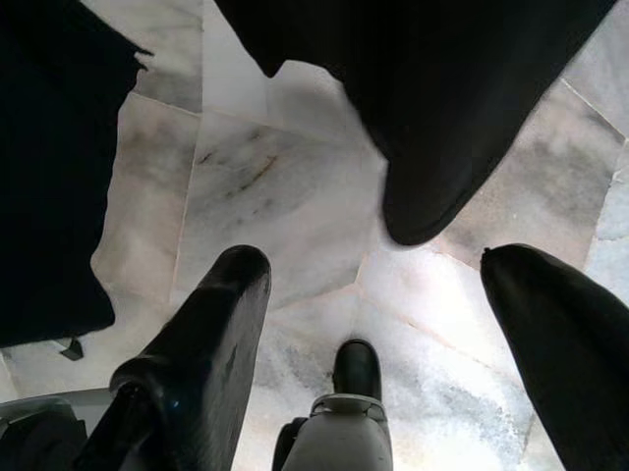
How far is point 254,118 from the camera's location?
666mm

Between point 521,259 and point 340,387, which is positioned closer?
point 521,259

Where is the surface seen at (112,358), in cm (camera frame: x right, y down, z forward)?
(-33.2, 20.8, 64.5)

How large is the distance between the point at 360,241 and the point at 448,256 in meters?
0.137

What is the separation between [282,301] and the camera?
0.626 meters

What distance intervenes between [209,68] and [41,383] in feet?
1.969

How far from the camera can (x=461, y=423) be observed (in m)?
0.586

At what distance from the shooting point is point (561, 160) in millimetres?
606

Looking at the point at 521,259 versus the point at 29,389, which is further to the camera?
the point at 29,389

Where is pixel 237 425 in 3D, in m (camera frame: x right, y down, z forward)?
(-0.017, 0.043, 0.088)

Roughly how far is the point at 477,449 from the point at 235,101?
2.186ft

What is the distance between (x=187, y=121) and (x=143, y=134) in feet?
0.264

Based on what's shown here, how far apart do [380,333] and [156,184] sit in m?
0.443

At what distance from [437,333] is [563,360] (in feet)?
1.836

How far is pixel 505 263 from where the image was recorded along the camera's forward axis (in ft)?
0.304

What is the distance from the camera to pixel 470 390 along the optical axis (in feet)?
1.931

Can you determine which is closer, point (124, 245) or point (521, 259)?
point (521, 259)

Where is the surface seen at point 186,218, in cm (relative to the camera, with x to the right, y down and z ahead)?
(-21.5, -2.2, 65.9)

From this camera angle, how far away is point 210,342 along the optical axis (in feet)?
0.205

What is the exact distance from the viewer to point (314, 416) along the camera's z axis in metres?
0.404

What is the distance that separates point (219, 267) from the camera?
0.088 metres
